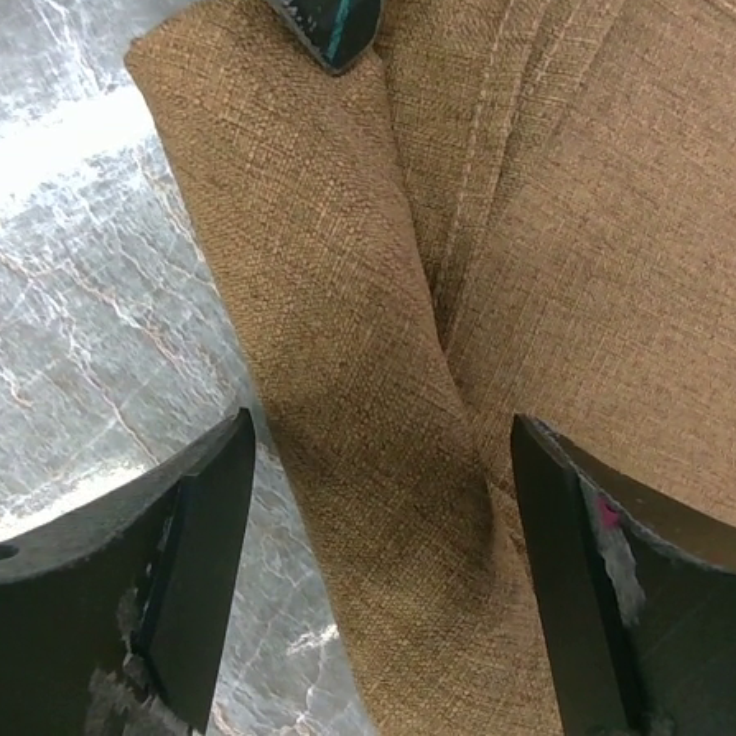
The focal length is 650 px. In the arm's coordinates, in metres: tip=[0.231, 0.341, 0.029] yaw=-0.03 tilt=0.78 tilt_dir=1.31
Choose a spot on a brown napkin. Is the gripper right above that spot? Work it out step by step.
Brown napkin: pixel (603, 200)
Going straight down, the gripper lands at: (382, 432)
Offset right in the picture: about 0.062 m
Offset up in the picture: about 0.055 m
Picture right, in the arm's axes = (cos(yaw), sin(yaw)) = (cos(-0.03), sin(-0.03)) = (1.000, -0.030)
Picture up, in the arm's axes = (-sin(yaw), cos(yaw)) = (0.030, 1.000)
Move = offset right * picture right + offset up * picture up = 0.062 * (1.000, -0.030) + 0.055 * (0.030, 1.000) = (0.064, 0.053) m
Goal = tip + move = (0.231, 0.341) + (0.064, 0.053) = (0.295, 0.394) m
Length of the move = sqrt(0.064^2 + 0.053^2) = 0.083 m
Lined up (within 0.02 m)? 0.083 >= 0.02, so no
